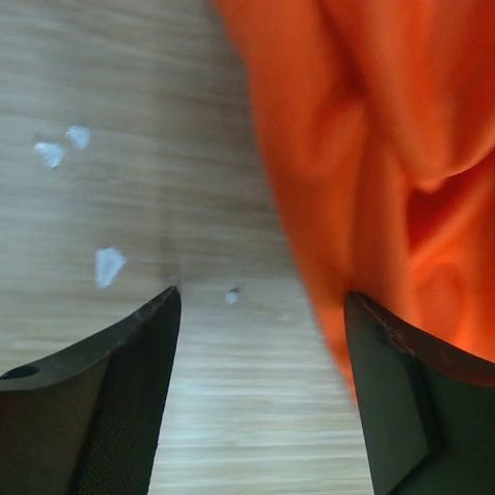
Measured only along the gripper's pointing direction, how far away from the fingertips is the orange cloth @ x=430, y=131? 0.9 in.
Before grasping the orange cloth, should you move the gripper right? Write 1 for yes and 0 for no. 1
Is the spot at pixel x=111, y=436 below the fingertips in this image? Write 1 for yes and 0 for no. 1.
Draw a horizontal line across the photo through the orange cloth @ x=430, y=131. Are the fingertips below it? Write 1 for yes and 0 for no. 1.
